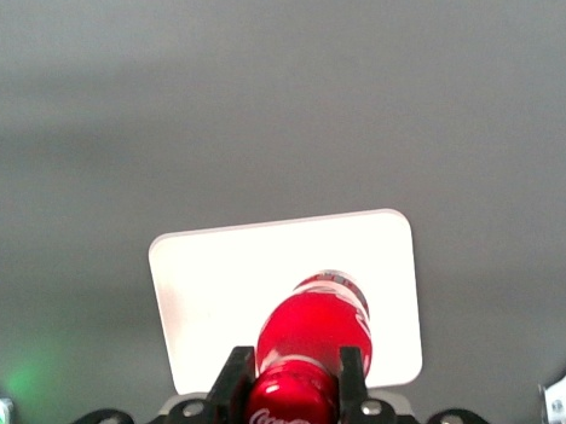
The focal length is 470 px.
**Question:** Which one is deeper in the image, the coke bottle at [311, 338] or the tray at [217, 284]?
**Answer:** That's the tray.

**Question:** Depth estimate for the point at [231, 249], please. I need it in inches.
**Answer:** Looks like 26.7 inches.

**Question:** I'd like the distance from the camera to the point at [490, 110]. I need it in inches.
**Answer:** Maybe 23.9 inches.

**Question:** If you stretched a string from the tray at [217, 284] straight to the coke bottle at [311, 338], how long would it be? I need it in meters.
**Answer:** Straight line: 0.546 meters.

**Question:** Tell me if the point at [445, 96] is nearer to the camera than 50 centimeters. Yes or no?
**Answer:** no

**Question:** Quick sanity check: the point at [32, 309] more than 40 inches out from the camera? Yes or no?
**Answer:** no

